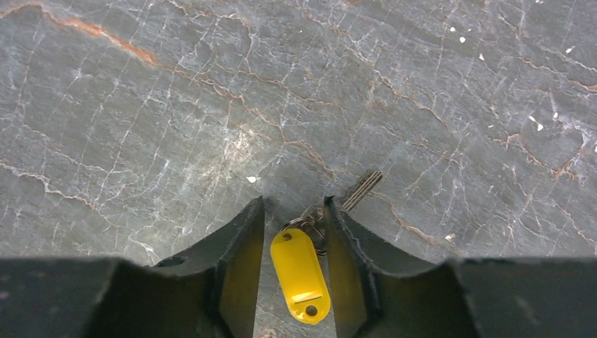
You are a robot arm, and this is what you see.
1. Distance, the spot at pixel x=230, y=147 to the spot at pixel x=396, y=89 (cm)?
9.2
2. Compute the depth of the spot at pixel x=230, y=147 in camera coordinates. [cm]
15.8
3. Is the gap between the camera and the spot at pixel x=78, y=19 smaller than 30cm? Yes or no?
yes
